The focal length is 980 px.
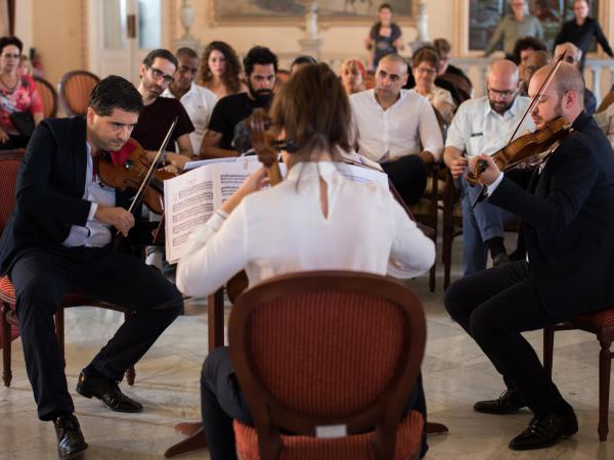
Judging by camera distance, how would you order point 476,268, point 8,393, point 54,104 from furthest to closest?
point 54,104
point 476,268
point 8,393

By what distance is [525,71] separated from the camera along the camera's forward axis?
17.5 ft

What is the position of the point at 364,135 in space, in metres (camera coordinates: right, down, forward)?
(0.30, -0.49, 5.04)

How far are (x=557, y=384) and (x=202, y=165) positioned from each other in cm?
158

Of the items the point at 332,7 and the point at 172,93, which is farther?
the point at 332,7

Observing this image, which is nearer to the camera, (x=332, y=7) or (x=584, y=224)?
(x=584, y=224)

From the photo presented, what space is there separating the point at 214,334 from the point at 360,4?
368 inches

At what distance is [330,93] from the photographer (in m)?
1.98

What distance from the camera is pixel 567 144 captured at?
2.84 m

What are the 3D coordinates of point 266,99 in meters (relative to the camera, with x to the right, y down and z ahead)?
(-0.20, -0.66, 4.99)

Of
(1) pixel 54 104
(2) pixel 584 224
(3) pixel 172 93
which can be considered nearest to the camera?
(2) pixel 584 224

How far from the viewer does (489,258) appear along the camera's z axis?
18.5 ft

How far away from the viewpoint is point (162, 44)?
12.1 meters

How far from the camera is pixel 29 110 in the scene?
20.9ft

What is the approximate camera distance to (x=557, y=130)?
2.94 meters

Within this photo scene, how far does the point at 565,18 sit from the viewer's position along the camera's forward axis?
1152 cm

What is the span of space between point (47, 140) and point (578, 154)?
5.28 feet

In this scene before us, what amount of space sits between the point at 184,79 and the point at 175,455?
2.98 metres

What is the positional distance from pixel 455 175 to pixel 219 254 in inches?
73.7

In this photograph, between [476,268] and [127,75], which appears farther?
[127,75]

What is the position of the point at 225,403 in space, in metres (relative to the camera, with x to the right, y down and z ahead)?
(-0.17, 0.36, 2.07)

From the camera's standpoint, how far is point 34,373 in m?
2.84

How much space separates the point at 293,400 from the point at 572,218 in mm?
1236
